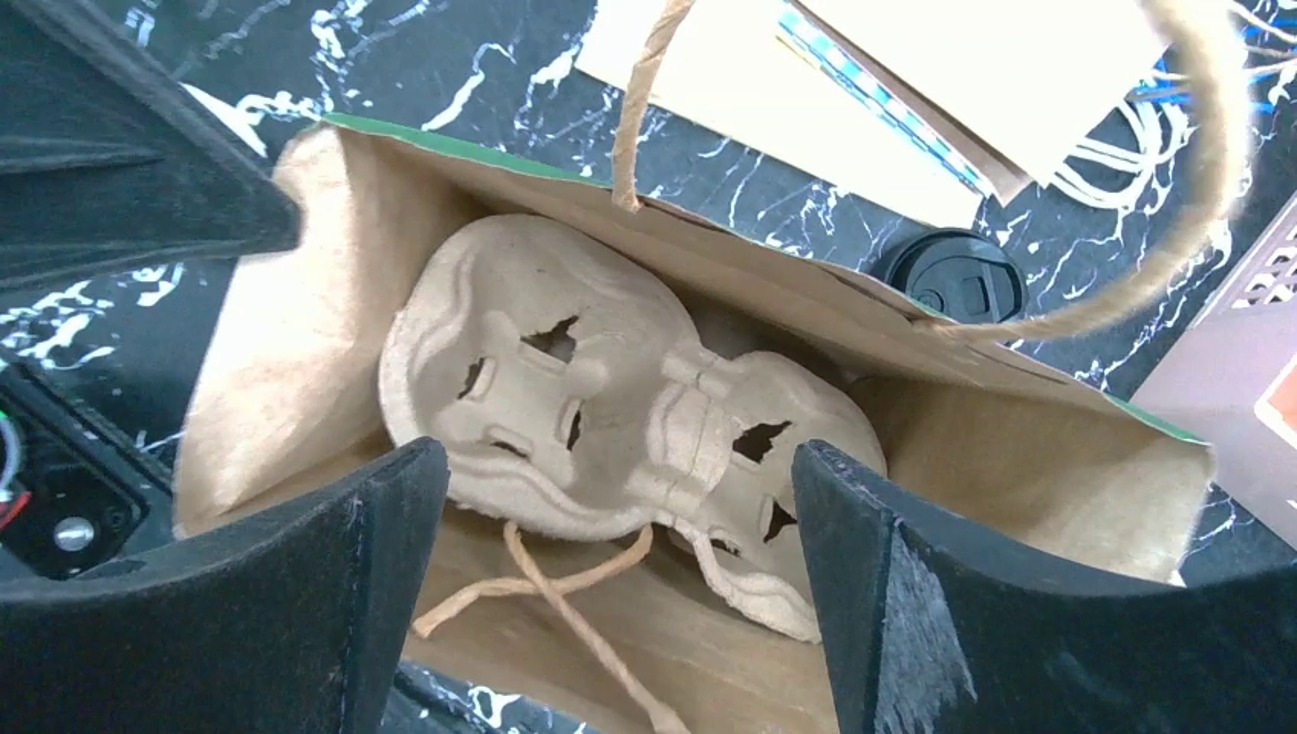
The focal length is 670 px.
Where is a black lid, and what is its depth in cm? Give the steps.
Location: (952, 268)
Edges: (903, 245), (1023, 305)
Span in pixels = √((1023 - 903)² + (305 - 245)²) = 134 px
Real span ≈ 7.6 cm
Distance from the camera = focal length × real span / span in pixels = 670 × 7.6 / 134 = 38.0 cm
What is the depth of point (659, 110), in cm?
41.6
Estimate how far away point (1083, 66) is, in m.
0.36
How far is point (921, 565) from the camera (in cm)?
8.2
